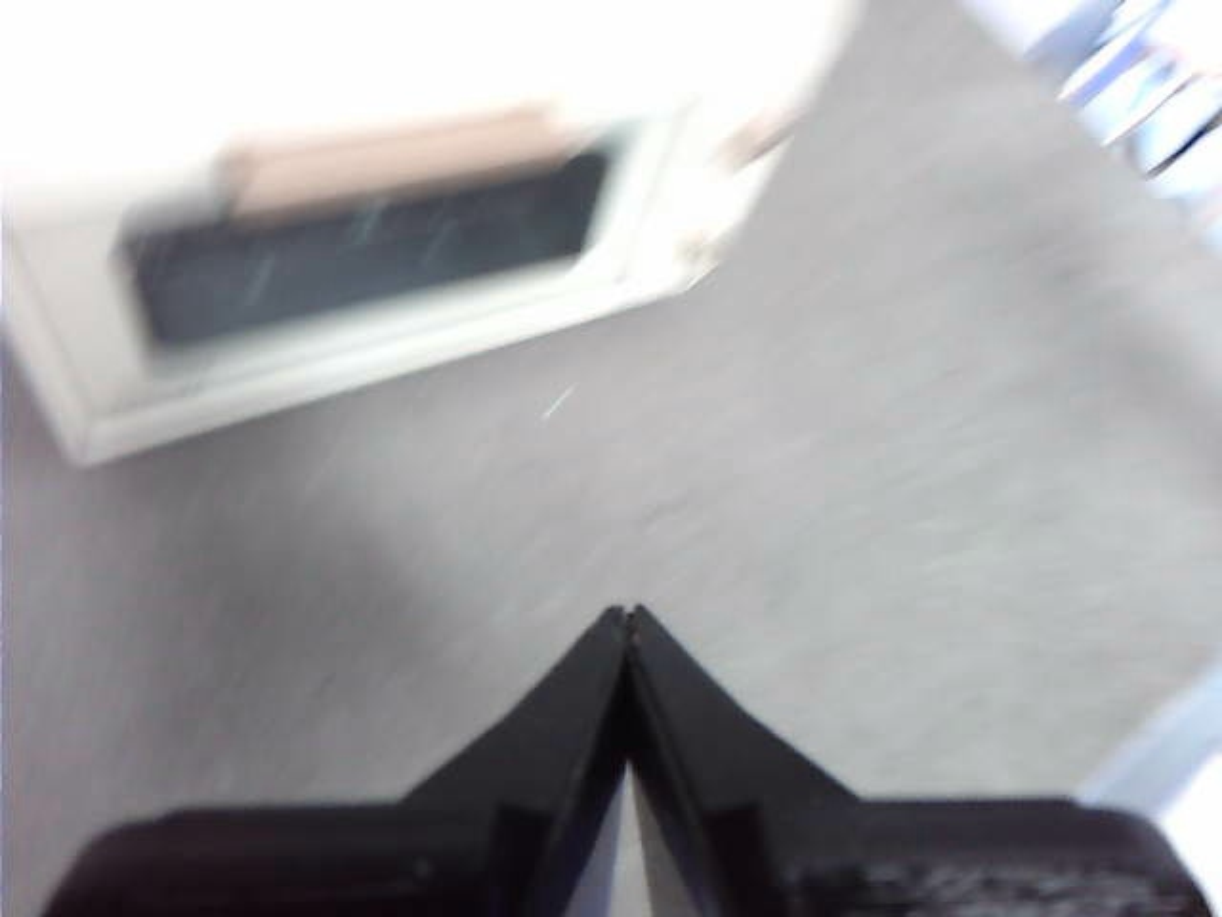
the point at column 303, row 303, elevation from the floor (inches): 3.3
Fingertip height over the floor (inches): 12.1
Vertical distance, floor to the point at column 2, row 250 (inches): 5.9
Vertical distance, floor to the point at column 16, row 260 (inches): 5.7
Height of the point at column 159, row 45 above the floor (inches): 8.9
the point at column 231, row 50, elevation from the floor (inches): 8.7
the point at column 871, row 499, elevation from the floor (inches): 0.0
